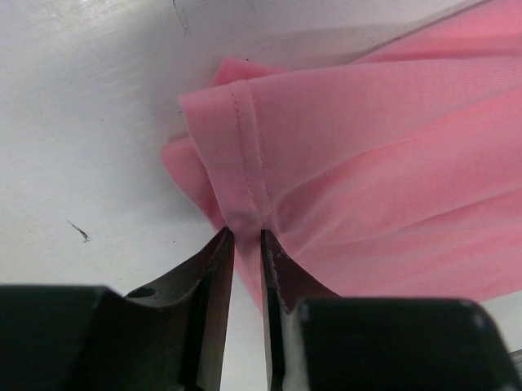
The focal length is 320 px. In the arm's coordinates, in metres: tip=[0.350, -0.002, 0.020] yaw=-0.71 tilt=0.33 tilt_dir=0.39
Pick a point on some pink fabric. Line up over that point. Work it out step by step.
Pink fabric: pixel (378, 162)
Where the gripper would land: (246, 234)
Gap right in the image ≈ 0.059 m
Gap up in the image ≈ 0.032 m
Image right, in the arm's axes = (cos(yaw), sin(yaw)) = (cos(-0.71), sin(-0.71)) = (0.758, -0.652)
Image up, in the arm's axes = (-sin(yaw), cos(yaw)) = (0.652, 0.758)
Move = gap right × image right + gap up × image up = 0.059 × (0.758, -0.652) + 0.032 × (0.652, 0.758) = (0.066, -0.014) m
Target = tip + move = (0.350, -0.002) + (0.066, -0.014) = (0.416, -0.016) m
Distance to move = √(0.066² + (-0.014)²) = 0.067 m
Already lined up (within 0.02 m)? 0.067 ≥ 0.02, so no
